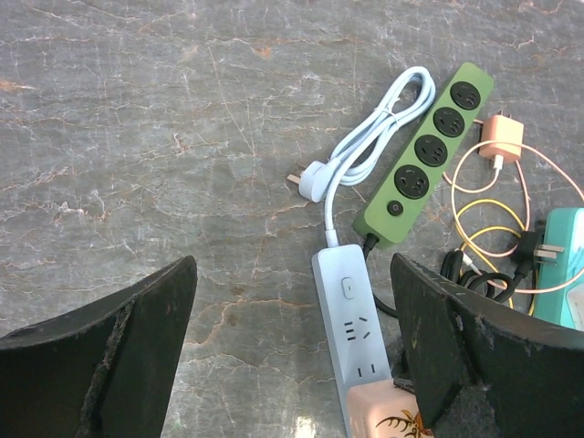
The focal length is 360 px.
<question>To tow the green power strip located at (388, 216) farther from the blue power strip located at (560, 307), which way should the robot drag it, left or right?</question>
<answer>left</answer>
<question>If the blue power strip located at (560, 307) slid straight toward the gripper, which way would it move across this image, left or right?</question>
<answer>left</answer>
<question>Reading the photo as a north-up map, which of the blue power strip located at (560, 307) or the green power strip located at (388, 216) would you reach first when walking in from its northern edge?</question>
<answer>the green power strip</answer>
